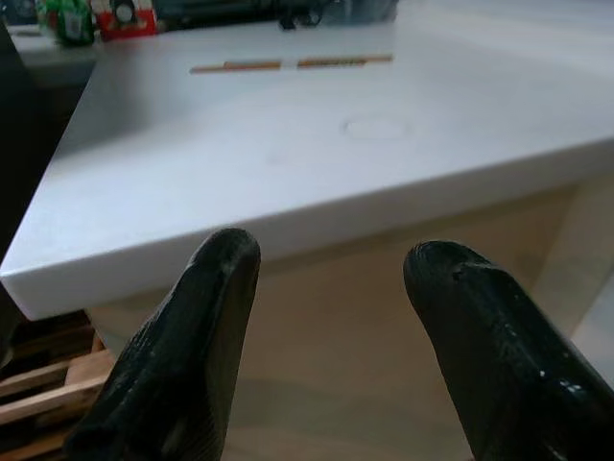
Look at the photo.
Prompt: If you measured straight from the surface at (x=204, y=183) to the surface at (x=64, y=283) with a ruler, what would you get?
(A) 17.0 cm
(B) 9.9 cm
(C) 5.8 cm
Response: (B) 9.9 cm

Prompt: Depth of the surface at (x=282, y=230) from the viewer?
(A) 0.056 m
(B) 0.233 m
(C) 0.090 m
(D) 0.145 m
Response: (B) 0.233 m

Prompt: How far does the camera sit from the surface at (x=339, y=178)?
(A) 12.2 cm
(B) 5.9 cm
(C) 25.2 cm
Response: (C) 25.2 cm

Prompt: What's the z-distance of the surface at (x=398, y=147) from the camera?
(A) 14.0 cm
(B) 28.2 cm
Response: (B) 28.2 cm

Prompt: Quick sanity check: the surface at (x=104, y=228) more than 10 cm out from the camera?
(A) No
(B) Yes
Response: (B) Yes

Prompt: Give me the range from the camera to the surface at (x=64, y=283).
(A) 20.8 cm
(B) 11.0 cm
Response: (A) 20.8 cm

